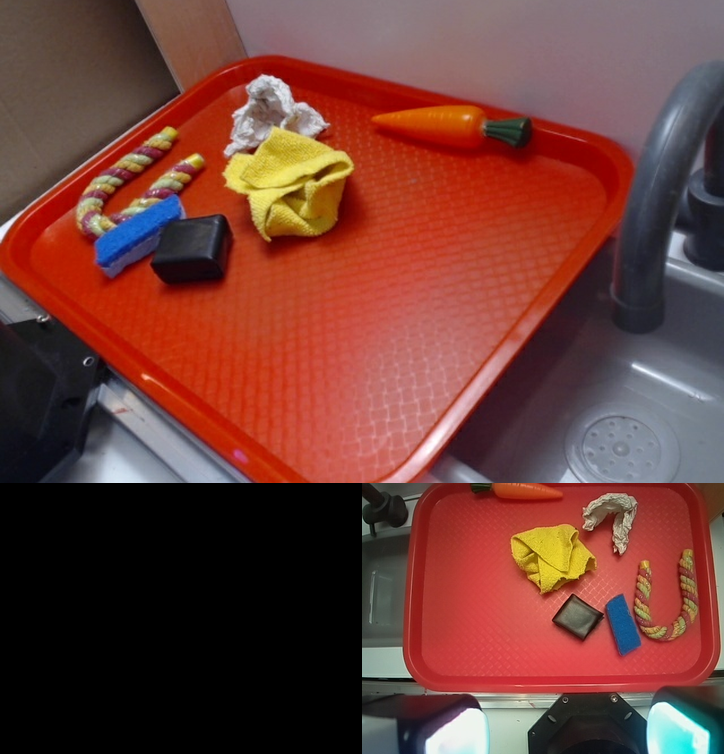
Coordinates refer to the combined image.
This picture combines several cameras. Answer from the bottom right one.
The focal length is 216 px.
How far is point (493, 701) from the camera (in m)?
0.288
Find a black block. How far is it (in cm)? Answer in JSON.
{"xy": [577, 617], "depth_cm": 26.8}
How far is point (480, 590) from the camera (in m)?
0.299
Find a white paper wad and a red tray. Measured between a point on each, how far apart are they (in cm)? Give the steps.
White paper wad: pixel (622, 524), depth: about 26.9 cm
Red tray: pixel (480, 647), depth: about 29.3 cm
Difference across the image: about 24.7 cm
Depth difference = 29.3 - 26.9 = 2.4 cm
Total distance = sqrt(difference across the image^2 + depth difference^2) = sqrt(24.7^2 + 2.4^2) = 24.8 cm
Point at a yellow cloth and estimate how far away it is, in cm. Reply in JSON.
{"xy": [552, 557], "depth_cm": 26.4}
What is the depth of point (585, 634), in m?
0.268
